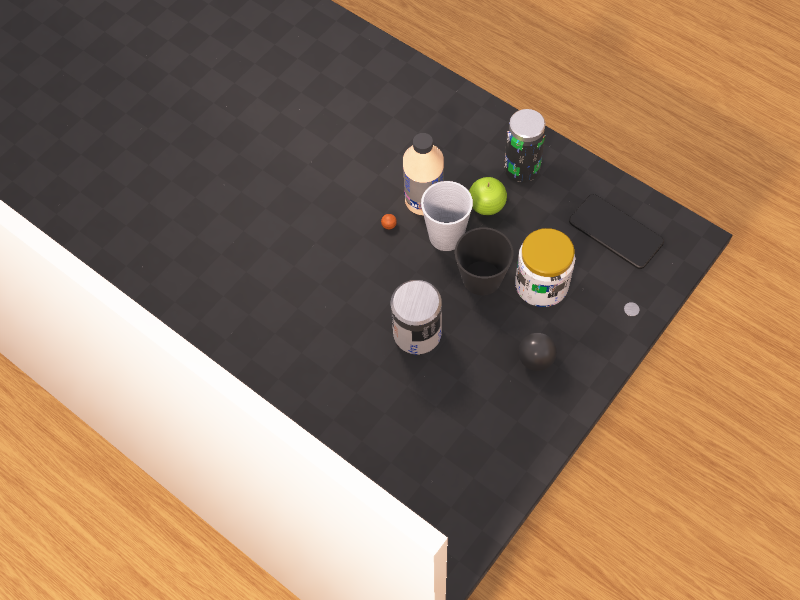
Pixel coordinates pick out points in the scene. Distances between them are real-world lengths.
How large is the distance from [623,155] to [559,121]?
0.19m

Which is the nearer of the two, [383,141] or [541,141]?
[541,141]

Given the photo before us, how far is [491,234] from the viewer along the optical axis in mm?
1594

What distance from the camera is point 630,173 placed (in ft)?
8.54

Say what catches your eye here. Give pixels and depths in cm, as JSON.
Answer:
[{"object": "jar", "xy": [524, 145], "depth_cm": 162.1}, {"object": "cup", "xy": [446, 209], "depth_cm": 165.8}]

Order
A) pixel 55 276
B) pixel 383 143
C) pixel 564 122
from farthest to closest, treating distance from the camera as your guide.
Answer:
pixel 564 122 → pixel 383 143 → pixel 55 276

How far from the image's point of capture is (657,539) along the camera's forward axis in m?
2.18

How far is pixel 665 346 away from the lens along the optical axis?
7.823ft

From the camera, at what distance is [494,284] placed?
5.206ft

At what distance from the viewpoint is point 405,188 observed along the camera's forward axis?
5.453 ft

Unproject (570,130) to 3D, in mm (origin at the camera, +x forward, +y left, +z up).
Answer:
(2669, -438, 435)

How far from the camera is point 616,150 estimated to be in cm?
263.6

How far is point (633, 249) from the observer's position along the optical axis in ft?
5.40

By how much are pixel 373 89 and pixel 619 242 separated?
20.08 inches

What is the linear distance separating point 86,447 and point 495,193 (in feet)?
3.91

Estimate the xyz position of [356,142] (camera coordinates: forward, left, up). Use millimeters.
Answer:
(1767, 74, 268)

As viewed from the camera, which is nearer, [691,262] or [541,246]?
[541,246]

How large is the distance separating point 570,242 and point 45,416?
1.38m
